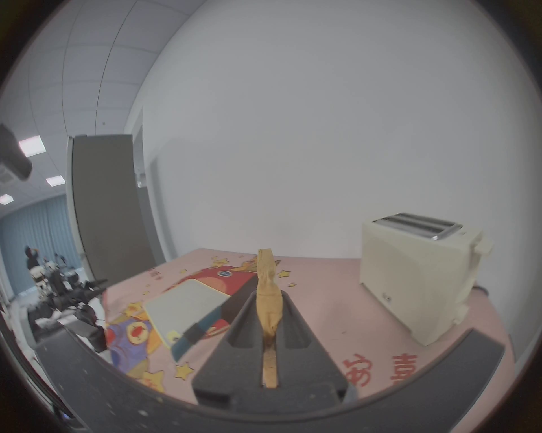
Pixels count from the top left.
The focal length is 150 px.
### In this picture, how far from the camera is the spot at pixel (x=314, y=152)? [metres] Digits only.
0.420

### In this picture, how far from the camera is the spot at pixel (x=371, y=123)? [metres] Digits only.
0.316

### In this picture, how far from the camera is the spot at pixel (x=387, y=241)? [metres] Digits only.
0.196

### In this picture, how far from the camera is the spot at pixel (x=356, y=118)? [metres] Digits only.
0.333

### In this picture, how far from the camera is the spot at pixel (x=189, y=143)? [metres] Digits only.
0.714

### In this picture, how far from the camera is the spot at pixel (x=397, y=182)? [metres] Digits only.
0.315

